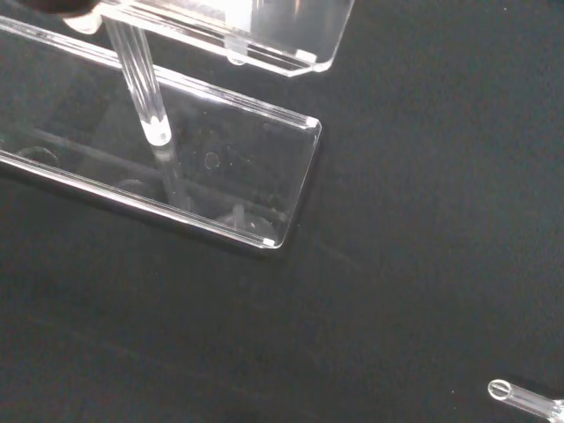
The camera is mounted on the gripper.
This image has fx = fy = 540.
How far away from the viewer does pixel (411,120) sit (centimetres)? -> Roughly 38.1 cm.
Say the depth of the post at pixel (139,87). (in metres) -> Estimated at 0.296 m.
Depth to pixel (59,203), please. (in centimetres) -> It's 34.2 cm away.
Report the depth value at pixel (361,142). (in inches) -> 14.7 in or so.
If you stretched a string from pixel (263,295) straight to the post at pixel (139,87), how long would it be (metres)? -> ~0.142 m
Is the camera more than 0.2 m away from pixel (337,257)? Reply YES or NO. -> YES
